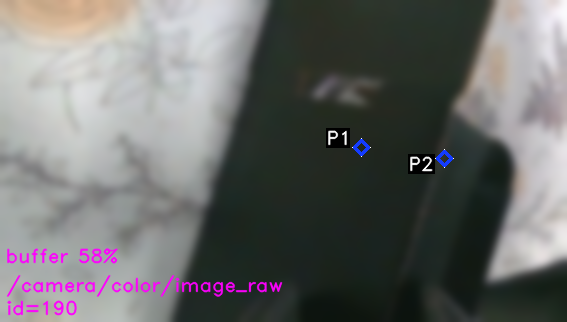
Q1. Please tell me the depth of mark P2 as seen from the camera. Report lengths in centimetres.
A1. 13.6 cm.

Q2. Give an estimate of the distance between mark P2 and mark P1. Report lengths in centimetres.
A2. 2.3 cm.

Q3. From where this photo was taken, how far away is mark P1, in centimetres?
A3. 15.0 cm.

